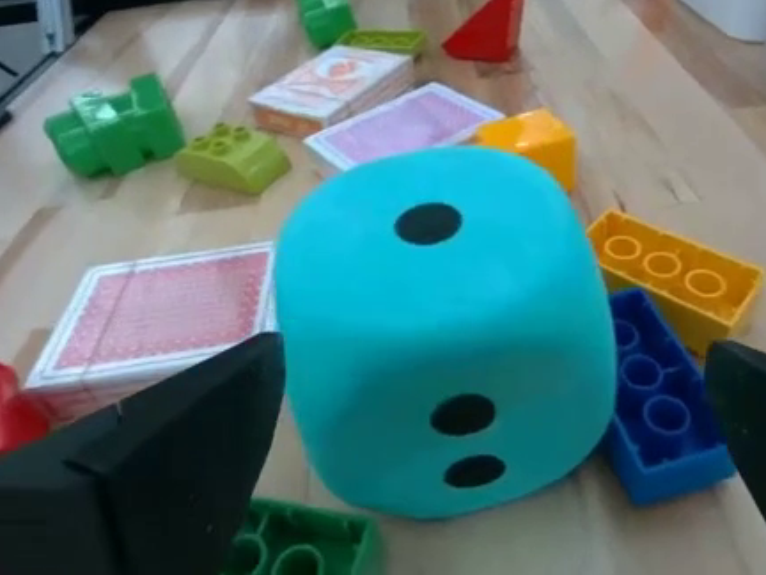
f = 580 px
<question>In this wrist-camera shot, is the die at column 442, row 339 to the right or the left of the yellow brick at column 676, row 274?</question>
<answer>left</answer>
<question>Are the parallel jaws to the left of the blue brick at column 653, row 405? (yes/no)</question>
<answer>yes</answer>
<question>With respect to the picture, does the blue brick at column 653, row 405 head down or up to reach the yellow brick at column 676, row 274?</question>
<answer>up</answer>
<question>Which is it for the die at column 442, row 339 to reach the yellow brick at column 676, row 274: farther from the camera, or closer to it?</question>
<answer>farther</answer>
